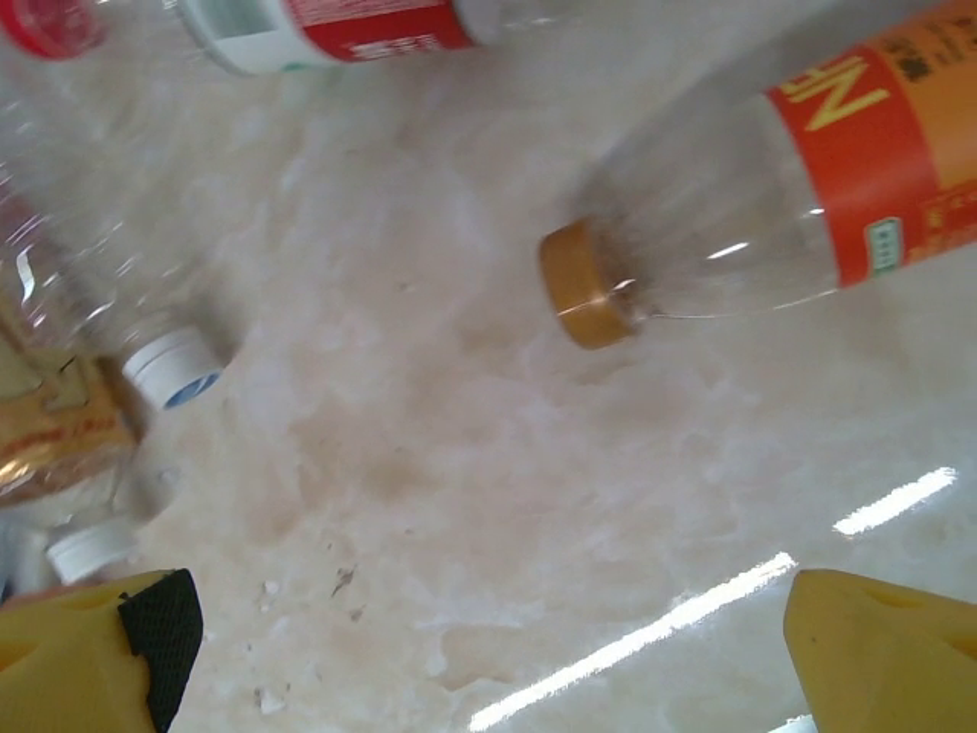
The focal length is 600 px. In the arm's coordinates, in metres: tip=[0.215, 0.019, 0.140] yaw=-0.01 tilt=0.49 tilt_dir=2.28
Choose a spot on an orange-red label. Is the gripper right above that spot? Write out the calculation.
Orange-red label: pixel (880, 121)
Where the gripper would land: (609, 439)
Gap right in the picture ≈ 0.067 m
Gap up in the picture ≈ 0.087 m
Picture right, in the arm's axes = (cos(yaw), sin(yaw)) = (cos(-0.01), sin(-0.01)) = (1.000, -0.010)
Picture up, in the arm's axes = (-sin(yaw), cos(yaw)) = (0.010, 1.000)
Move = gap right × picture right + gap up × picture up = 0.067 × (1.000, -0.010) + 0.087 × (0.010, 1.000) = (0.068, 0.086) m
New position = tip + move = (0.215, 0.019) + (0.068, 0.086) = (0.283, 0.105) m
Distance to move = √(0.068² + 0.086²) = 0.110 m
Lined up (within 0.02 m)? 0.110 ≥ 0.02, so no
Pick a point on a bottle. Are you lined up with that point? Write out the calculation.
Bottle: pixel (832, 179)
Where the gripper would land: (609, 439)
Gap right in the picture ≈ 0.058 m
Gap up in the picture ≈ 0.076 m
Picture right, in the arm's axes = (cos(yaw), sin(yaw)) = (cos(-0.01), sin(-0.01)) = (1.000, -0.010)
Picture up, in the arm's axes = (-sin(yaw), cos(yaw)) = (0.010, 1.000)
Move = gap right × picture right + gap up × picture up = 0.058 × (1.000, -0.010) + 0.076 × (0.010, 1.000) = (0.059, 0.075) m
New position = tip + move = (0.215, 0.019) + (0.059, 0.075) = (0.274, 0.094) m
Distance to move = √(0.059² + 0.075²) = 0.095 m
Lined up (within 0.02 m)? 0.095 ≥ 0.02, so no
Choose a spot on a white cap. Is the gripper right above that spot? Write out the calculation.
White cap: pixel (174, 367)
Where the gripper would land: (609, 439)
Gap right in the picture ≈ -0.162 m
Gap up in the picture ≈ 0.024 m
Picture right, in the arm's axes = (cos(yaw), sin(yaw)) = (cos(-0.01), sin(-0.01)) = (1.000, -0.010)
Picture up, in the arm's axes = (-sin(yaw), cos(yaw)) = (0.010, 1.000)
Move = gap right × picture right + gap up × picture up = -0.162 × (1.000, -0.010) + 0.024 × (0.010, 1.000) = (-0.162, 0.026) m
New position = tip + move = (0.215, 0.019) + (-0.162, 0.026) = (0.053, 0.045) m
Distance to move = √((-0.162)² + 0.026²) = 0.164 m
Lined up (within 0.02 m)? 0.164 ≥ 0.02, so no
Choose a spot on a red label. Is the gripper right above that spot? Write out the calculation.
Red label: pixel (351, 29)
Where the gripper would land: (609, 439)
Gap right in the picture ≈ -0.074 m
Gap up in the picture ≈ 0.133 m
Picture right, in the arm's axes = (cos(yaw), sin(yaw)) = (cos(-0.01), sin(-0.01)) = (1.000, -0.010)
Picture up, in the arm's axes = (-sin(yaw), cos(yaw)) = (0.010, 1.000)
Move = gap right × picture right + gap up × picture up = -0.074 × (1.000, -0.010) + 0.133 × (0.010, 1.000) = (-0.073, 0.134) m
New position = tip + move = (0.215, 0.019) + (-0.073, 0.134) = (0.142, 0.153) m
Distance to move = √((-0.073)² + 0.134²) = 0.153 m
Lined up (within 0.02 m)? 0.153 ≥ 0.02, so no
